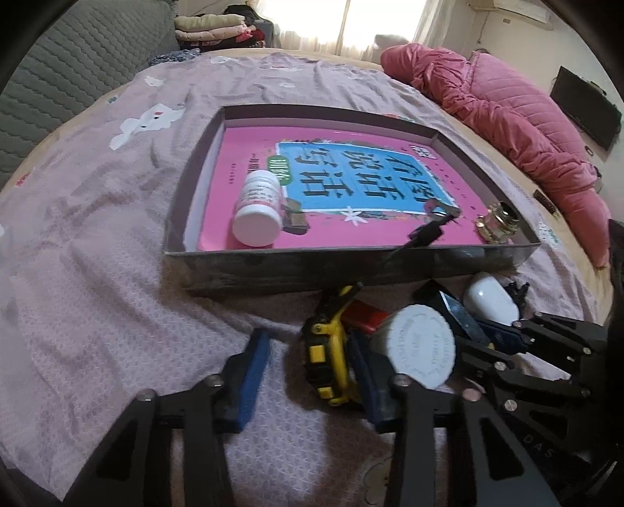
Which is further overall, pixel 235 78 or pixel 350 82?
pixel 350 82

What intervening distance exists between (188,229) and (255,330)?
0.071m

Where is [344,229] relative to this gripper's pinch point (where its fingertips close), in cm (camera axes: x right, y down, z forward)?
(2.4, -6.4, 2.8)

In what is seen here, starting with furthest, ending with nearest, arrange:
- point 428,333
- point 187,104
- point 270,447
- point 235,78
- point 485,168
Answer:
point 235,78, point 485,168, point 187,104, point 428,333, point 270,447

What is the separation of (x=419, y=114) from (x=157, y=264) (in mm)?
607

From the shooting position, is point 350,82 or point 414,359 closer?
point 414,359

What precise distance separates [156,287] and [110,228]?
91mm

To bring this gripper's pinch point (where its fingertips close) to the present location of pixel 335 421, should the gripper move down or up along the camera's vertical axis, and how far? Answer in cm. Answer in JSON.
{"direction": "down", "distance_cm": 3.5}

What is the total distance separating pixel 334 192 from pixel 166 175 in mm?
148

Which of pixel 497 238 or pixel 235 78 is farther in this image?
pixel 235 78

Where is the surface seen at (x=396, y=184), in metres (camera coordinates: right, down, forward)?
(0.081, -0.082, 0.203)

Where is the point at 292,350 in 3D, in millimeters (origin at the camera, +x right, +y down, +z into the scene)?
(-9, 38, 114)

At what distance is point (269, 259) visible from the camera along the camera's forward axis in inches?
4.12

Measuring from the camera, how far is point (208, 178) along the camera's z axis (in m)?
0.169

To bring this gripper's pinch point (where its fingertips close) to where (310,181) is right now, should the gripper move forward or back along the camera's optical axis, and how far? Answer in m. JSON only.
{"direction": "forward", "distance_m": 0.054}

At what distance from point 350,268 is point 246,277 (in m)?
0.052

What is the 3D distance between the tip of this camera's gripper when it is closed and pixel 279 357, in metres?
0.025

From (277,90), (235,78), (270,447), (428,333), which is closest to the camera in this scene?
(270,447)

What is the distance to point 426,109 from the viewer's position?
438mm

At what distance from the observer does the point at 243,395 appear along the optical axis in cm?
7.3

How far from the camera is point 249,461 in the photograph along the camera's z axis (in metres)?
0.078

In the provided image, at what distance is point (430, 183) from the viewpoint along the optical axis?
0.220 metres

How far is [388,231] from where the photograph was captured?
163 millimetres

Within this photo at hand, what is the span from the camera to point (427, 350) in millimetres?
105

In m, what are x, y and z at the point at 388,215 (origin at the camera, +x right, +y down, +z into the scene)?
(0.060, -0.044, 0.173)

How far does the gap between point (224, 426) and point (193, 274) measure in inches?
2.77

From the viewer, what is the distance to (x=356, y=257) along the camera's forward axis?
0.112m
